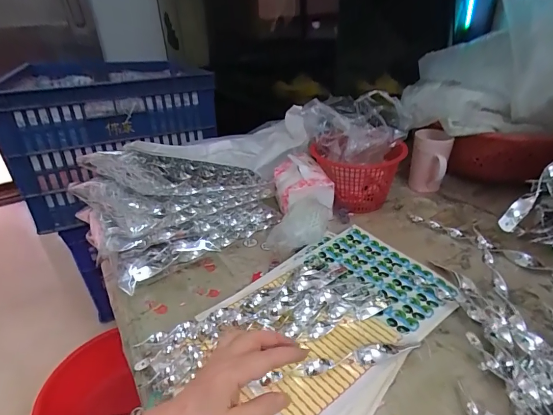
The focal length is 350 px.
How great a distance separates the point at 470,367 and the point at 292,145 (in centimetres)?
63.6

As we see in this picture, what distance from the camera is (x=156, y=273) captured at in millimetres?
572

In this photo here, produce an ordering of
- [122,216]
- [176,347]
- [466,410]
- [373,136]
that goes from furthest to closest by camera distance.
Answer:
[373,136] > [122,216] > [176,347] > [466,410]

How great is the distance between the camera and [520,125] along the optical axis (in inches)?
28.81

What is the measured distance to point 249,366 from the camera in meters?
0.302

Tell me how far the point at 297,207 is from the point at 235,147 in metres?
0.329

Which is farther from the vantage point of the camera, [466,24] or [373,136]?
[466,24]

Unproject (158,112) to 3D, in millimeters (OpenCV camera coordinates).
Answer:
(-381, -306, 1145)

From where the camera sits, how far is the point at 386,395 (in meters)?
0.395

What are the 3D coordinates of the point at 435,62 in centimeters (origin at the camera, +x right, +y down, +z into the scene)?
(42.2, -38.6, 94.2)

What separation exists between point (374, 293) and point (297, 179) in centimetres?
28.8

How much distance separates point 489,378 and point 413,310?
0.111 meters

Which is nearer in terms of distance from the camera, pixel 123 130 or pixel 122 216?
pixel 122 216

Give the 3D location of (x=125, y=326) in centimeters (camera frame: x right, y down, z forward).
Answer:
(-21.2, 16.7, 49.7)

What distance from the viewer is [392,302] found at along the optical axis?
0.500 m

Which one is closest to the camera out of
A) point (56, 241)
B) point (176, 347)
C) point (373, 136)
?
point (176, 347)

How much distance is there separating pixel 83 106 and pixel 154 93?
209mm

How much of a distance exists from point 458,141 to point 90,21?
1.765m

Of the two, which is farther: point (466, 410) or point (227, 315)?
point (227, 315)

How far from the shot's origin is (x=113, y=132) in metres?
1.066

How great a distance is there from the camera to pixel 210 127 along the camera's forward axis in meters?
1.302

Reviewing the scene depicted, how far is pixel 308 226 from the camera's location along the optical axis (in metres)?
0.605

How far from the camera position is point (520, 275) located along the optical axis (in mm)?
568
